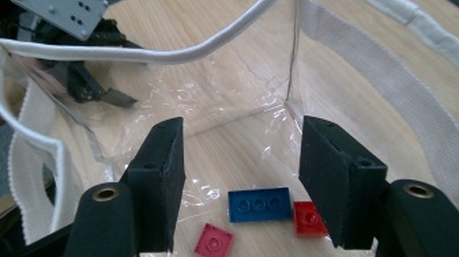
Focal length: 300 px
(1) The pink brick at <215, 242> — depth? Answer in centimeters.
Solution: about 29.5 centimeters
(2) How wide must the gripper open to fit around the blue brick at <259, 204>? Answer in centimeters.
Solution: about 3.1 centimeters
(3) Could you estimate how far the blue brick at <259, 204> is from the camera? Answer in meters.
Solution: about 0.307 meters
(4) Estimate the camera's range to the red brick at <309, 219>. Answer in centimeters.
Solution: about 28.9 centimeters
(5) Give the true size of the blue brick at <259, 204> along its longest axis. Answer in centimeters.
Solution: about 6.3 centimeters
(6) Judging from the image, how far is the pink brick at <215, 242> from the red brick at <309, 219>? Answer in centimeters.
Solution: about 9.6 centimeters
